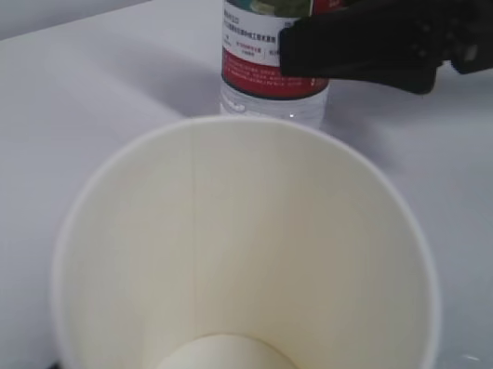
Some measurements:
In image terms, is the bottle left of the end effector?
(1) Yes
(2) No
(2)
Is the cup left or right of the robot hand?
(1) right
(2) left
(1)
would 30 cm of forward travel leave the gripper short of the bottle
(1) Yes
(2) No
(2)
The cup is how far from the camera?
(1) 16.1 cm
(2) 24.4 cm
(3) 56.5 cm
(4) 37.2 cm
(1)
